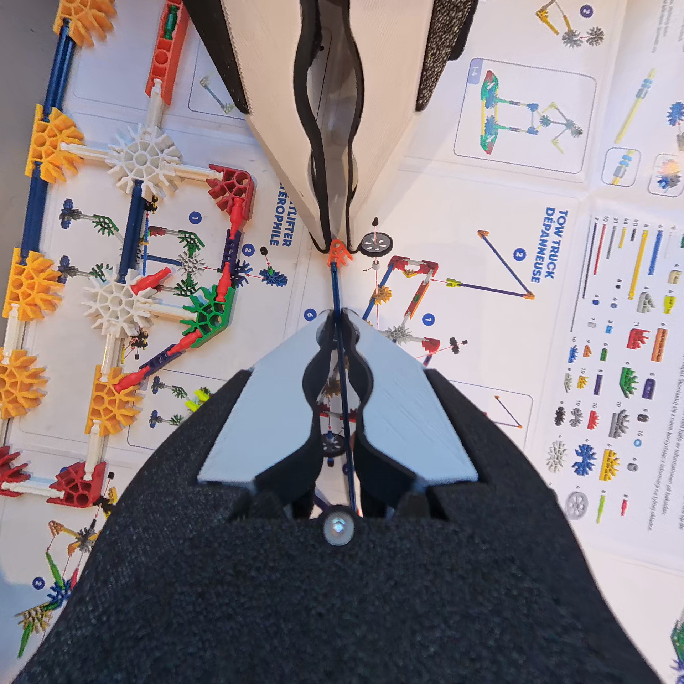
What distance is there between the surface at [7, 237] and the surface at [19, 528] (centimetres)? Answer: ~16.1 centimetres
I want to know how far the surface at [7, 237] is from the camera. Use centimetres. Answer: It's roughly 15.7 centimetres from the lens.
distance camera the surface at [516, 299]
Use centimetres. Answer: It's roughly 15.5 centimetres from the lens.
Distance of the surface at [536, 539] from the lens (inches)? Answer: That's 2.1 inches.
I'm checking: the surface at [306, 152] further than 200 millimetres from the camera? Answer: No.
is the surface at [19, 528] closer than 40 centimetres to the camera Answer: Yes.
